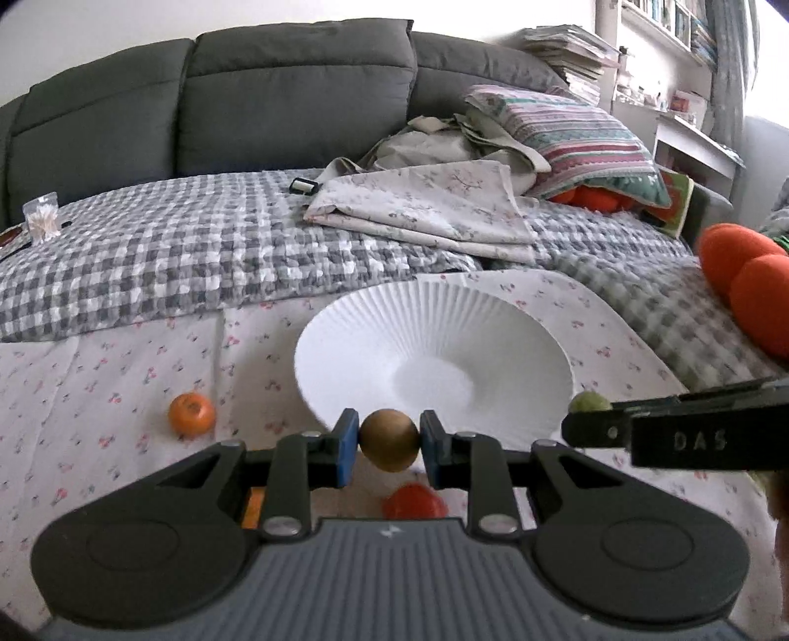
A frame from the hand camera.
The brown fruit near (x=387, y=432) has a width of 2.4cm.
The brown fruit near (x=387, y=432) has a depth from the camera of 13.1cm.
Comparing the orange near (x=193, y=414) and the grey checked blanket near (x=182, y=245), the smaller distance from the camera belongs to the orange.
